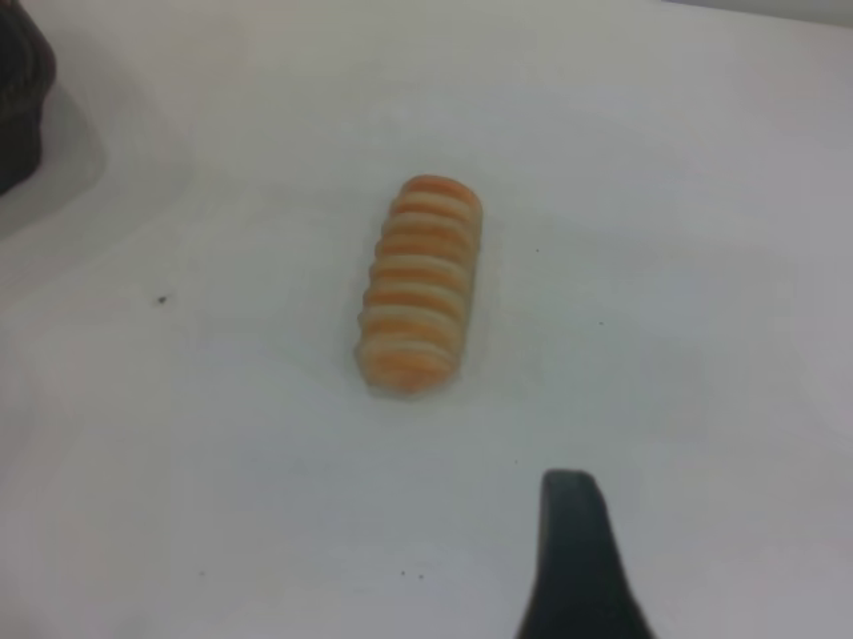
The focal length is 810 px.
Test: the bread near (413, 320) width greater than 5 inches?
(a) No
(b) Yes
Answer: a
